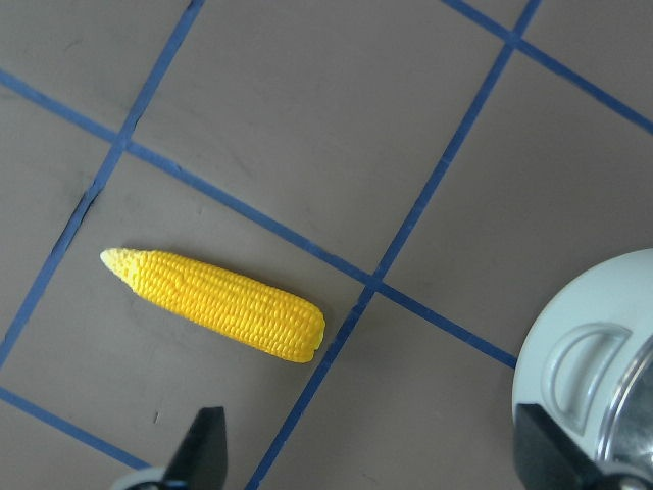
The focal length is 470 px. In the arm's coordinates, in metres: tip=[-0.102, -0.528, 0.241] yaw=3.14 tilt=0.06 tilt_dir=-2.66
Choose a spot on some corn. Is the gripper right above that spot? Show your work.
Corn: pixel (263, 316)
Going straight down, the gripper lands at: (328, 292)
Gap right in the image ≈ -0.051 m
Gap up in the image ≈ -0.010 m
Image right, in the arm's axes = (cos(yaw), sin(yaw)) = (cos(3.14), sin(3.14)) = (-1.000, 0.002)
Image up, in the arm's axes = (-sin(yaw), cos(yaw)) = (-0.002, -1.000)
Move = gap right * image right + gap up * image up = -0.051 * (-1.000, 0.002) + (-0.010) * (-0.002, -1.000) = (0.051, 0.010) m
Target = tip + move = (-0.102, -0.528) + (0.051, 0.010) = (-0.051, -0.518) m
Length of the move = sqrt(0.051^2 + 0.010^2) = 0.052 m
Lined up (within 0.02 m)? 0.052 >= 0.02, so no
